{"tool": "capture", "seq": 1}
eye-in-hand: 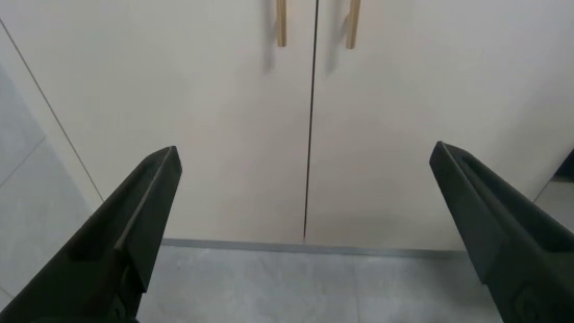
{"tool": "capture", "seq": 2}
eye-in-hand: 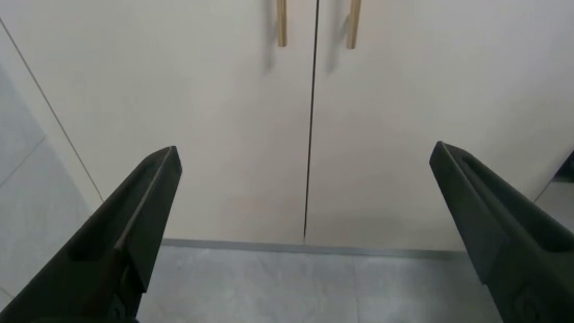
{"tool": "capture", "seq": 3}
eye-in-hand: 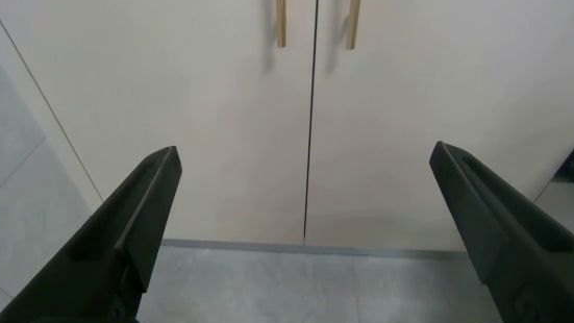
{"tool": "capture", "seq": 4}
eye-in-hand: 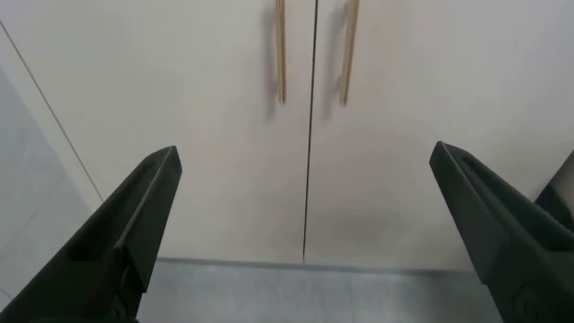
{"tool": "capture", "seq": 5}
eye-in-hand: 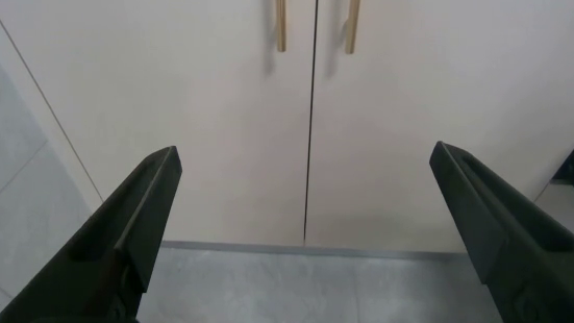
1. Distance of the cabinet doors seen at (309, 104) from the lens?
48.1 cm
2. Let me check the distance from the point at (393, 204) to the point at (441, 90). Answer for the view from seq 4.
23.7 cm
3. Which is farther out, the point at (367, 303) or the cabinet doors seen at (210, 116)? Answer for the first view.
the point at (367, 303)
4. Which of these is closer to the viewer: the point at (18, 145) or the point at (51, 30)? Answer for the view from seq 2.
the point at (51, 30)
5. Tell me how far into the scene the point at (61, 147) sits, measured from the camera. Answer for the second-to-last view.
54.3 cm
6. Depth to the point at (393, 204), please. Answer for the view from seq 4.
61.8 cm
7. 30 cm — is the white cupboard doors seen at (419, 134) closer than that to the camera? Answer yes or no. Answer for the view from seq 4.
no
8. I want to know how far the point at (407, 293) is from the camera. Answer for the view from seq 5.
75.9 cm
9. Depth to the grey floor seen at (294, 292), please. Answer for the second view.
75.6 cm
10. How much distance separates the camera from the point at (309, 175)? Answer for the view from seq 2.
57.7 cm
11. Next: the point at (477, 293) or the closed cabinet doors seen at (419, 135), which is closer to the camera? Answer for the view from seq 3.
the closed cabinet doors seen at (419, 135)
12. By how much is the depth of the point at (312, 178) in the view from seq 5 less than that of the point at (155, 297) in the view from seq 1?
16.6 cm
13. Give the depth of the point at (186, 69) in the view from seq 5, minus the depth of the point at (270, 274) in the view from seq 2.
-33.5 cm
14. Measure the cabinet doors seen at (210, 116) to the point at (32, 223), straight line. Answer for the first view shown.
33.0 cm
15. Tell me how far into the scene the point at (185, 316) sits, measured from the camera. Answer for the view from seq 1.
71.9 cm
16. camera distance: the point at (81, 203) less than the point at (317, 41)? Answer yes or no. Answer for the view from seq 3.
no
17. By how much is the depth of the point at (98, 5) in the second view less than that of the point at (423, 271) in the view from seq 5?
40.1 cm
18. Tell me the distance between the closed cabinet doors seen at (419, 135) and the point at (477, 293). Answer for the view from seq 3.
47.5 cm
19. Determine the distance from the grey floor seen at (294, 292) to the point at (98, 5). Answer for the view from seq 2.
64.4 cm
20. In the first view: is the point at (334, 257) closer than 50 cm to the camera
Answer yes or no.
no
